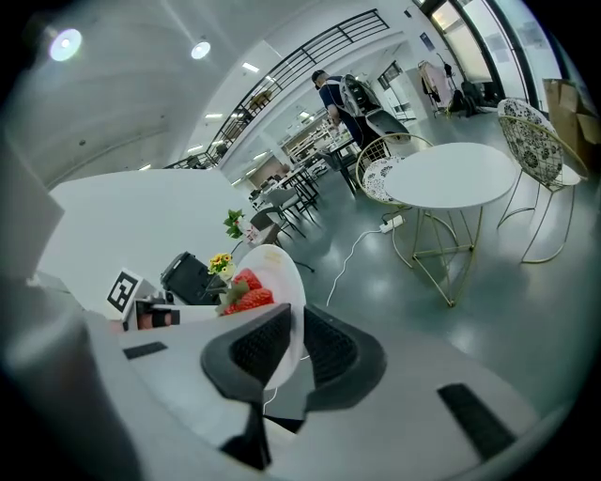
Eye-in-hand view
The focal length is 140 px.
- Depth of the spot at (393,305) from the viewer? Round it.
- I'd say 0.7m.
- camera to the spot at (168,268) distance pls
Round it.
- The camera is 1.4m from the spot at (168,268).
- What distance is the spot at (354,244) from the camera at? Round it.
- Around 1.3m.
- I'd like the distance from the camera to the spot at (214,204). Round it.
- Depth: 2.9m.
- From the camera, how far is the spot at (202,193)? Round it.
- The camera is 2.8m from the spot at (202,193).
